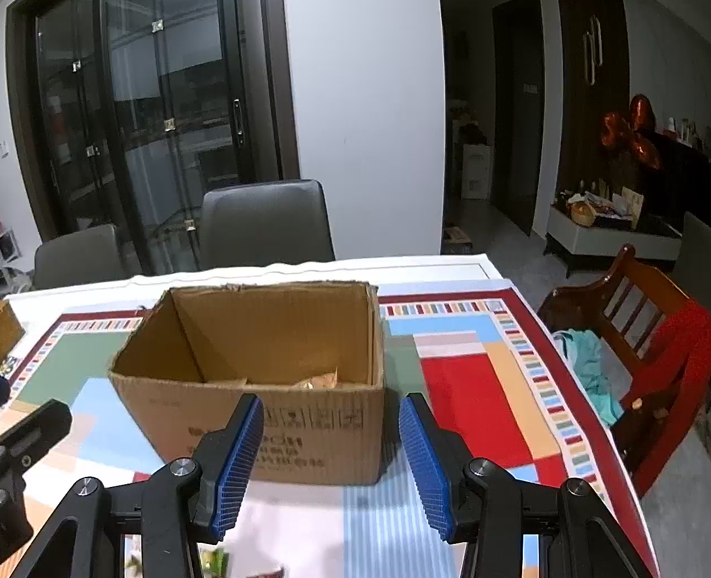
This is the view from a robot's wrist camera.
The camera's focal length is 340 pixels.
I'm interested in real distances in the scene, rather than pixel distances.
Based on this photo, what's the distance between pixel [259, 302] and pixel [98, 181]? -> 171.7cm.
From where the camera sits, does pixel [98, 181] lie nearer than pixel [259, 302]? Write 1 for yes and 0 for no. -> 0
Tell me how far it is between pixel [142, 97] and pixel [141, 239]. -> 74.0cm.
i need the depth for pixel [338, 438] -> 24.7cm.
Which is the closer of the two, pixel [141, 239] or pixel [142, 97]? -> Pixel [142, 97].
When you look at this photo, can you tell me which of the two, pixel [584, 333] or pixel [349, 222], is positioned farther away from the camera that took it? -> Pixel [349, 222].
